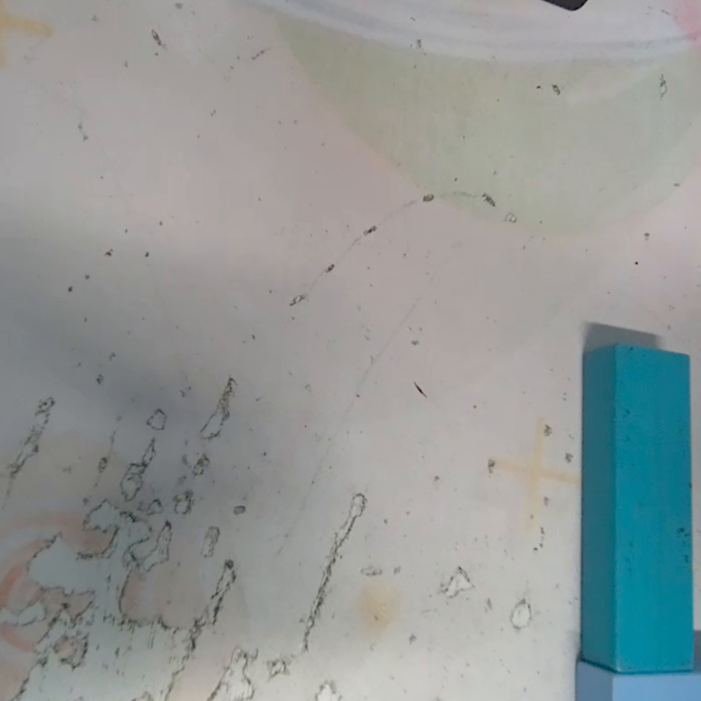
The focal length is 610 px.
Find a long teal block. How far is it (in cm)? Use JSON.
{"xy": [638, 492], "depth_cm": 17.6}
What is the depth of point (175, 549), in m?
0.151
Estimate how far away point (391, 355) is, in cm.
17.3
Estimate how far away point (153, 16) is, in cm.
16.2
